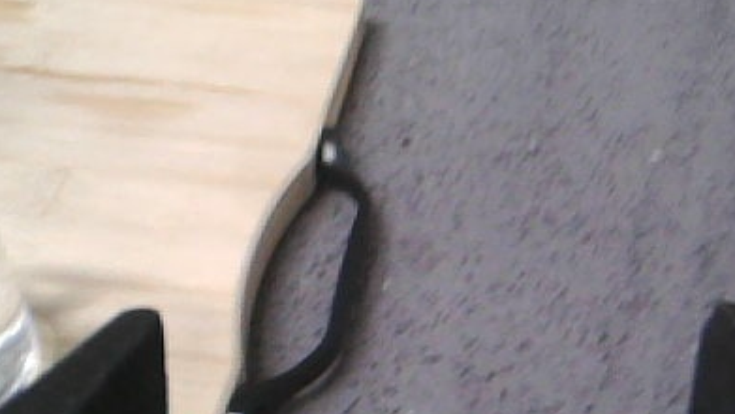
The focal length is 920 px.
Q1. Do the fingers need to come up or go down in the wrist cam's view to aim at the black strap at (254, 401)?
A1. down

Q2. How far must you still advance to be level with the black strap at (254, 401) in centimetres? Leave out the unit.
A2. 8.2

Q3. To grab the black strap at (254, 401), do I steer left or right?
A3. left

